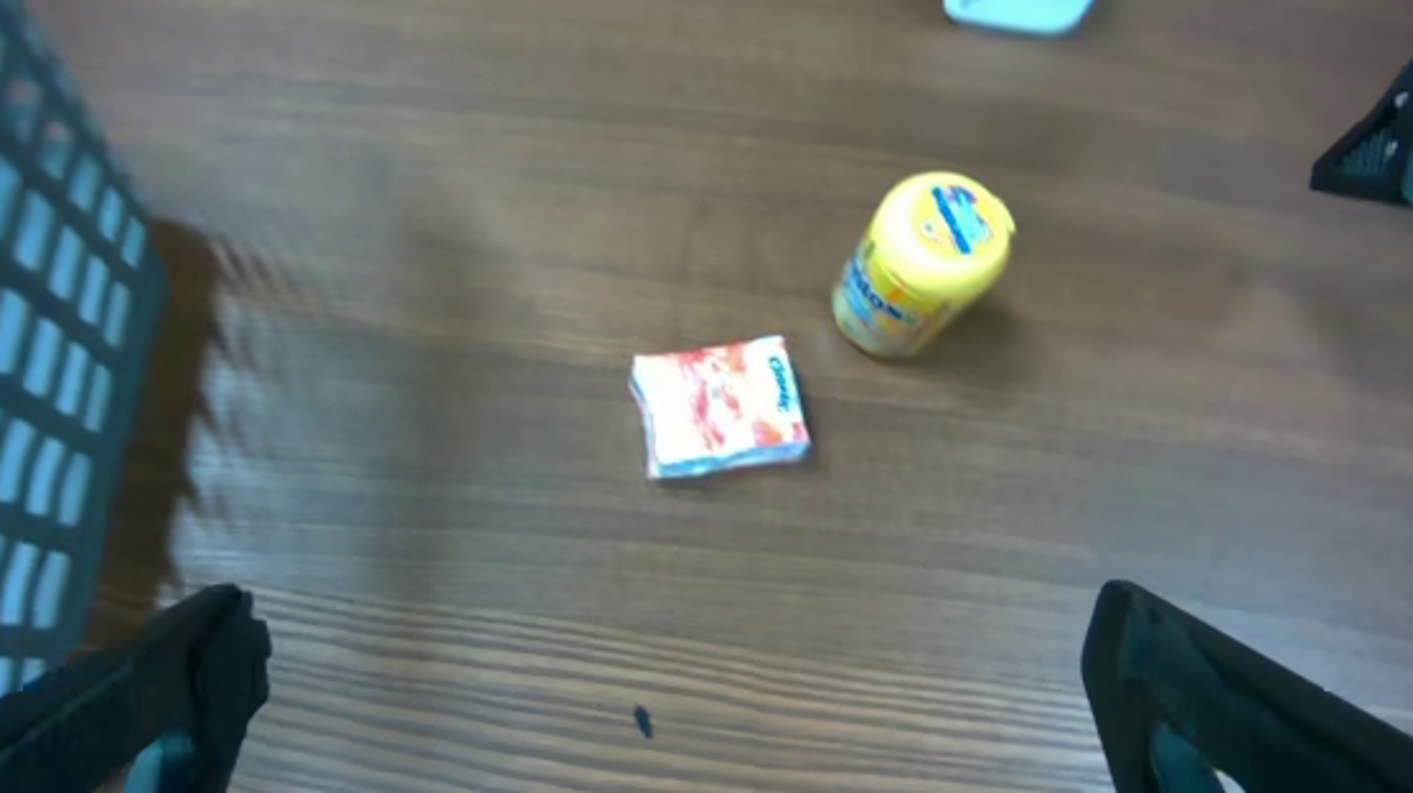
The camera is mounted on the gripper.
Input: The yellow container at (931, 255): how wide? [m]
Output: 0.05 meters.
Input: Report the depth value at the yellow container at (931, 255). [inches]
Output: 13 inches.
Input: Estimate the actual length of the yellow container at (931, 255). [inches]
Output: 4 inches.
